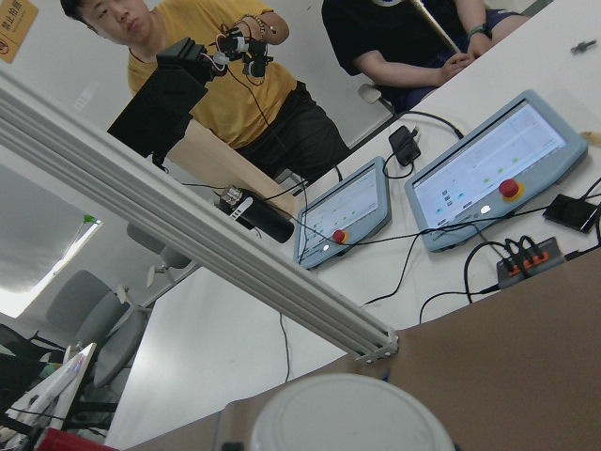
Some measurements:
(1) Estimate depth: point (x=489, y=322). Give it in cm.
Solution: 53.6 centimetres
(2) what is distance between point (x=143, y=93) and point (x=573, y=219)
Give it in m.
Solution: 0.908 metres
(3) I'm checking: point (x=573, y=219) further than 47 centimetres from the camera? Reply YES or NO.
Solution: YES
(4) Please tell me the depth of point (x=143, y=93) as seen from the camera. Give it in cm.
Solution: 101.7 centimetres
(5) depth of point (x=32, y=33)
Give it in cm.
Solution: 228.5 centimetres
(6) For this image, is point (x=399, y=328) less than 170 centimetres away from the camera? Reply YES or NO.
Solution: YES
